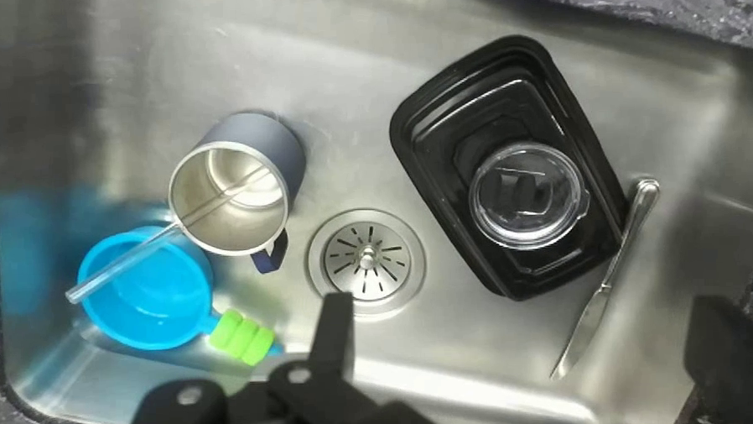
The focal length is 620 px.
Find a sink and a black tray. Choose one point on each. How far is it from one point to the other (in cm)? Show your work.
Sink: pixel (345, 61), depth ≈ 51.6 cm
Black tray: pixel (445, 126), depth ≈ 49.2 cm
Difference in the image plane ≈ 10.2 cm
Depth difference = 51.6 - 49.2 = 2.4 cm
Straight-line distance = √(difference in the image plane² + depth difference²) = √(10.2² + 2.4²) = 10.5 cm
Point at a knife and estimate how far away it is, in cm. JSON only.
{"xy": [617, 259], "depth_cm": 57.0}
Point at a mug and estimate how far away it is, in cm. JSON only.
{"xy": [276, 145], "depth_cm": 49.5}
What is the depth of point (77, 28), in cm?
49.5
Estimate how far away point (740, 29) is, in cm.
35.9
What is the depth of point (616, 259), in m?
0.570
